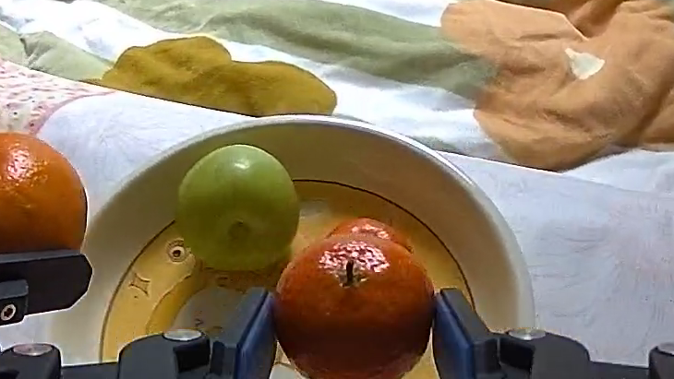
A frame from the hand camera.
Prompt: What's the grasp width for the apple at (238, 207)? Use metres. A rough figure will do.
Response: ~0.05 m

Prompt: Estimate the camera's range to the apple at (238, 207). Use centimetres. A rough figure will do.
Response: ~28 cm

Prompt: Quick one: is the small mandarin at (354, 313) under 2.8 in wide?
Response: Yes

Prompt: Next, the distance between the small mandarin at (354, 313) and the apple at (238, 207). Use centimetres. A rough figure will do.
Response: ~16 cm

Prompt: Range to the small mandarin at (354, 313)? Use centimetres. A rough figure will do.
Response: ~13 cm

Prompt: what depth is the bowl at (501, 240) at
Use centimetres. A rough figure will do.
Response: ~27 cm

